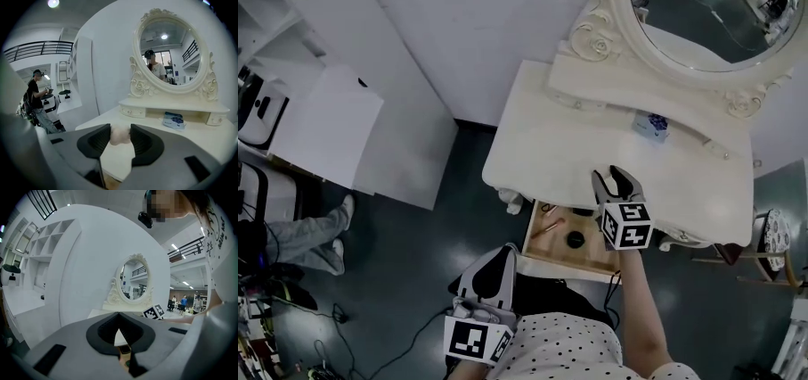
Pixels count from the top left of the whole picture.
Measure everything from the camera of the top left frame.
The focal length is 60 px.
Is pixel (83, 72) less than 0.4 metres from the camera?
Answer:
No.
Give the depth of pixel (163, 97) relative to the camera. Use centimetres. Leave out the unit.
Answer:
31.0
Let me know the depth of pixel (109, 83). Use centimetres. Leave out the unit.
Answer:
63.2
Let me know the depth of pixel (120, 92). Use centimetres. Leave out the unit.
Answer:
56.8
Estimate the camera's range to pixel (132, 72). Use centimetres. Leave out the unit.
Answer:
41.6
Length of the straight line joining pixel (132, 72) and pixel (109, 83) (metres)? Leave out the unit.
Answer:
0.305
